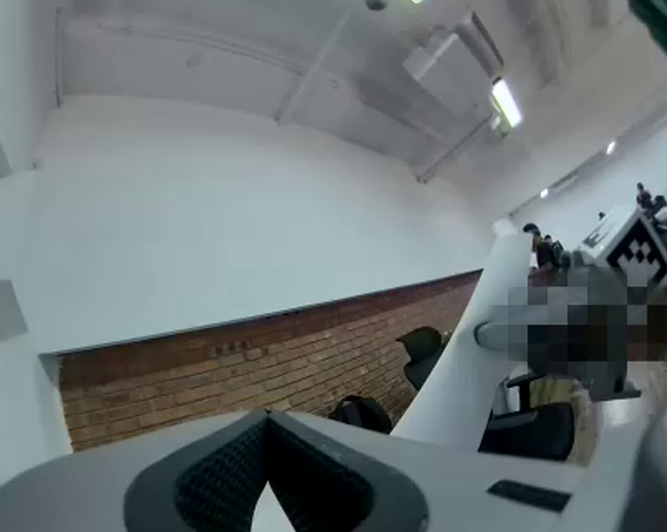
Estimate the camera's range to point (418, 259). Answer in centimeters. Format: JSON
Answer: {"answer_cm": 239}
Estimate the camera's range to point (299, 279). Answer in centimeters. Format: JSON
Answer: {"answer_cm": 138}
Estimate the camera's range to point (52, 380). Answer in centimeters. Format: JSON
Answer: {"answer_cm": 50}
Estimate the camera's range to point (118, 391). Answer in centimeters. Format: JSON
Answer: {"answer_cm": 69}
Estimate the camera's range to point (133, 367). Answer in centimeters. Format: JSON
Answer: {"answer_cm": 77}
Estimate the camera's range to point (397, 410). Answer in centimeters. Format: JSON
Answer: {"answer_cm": 159}
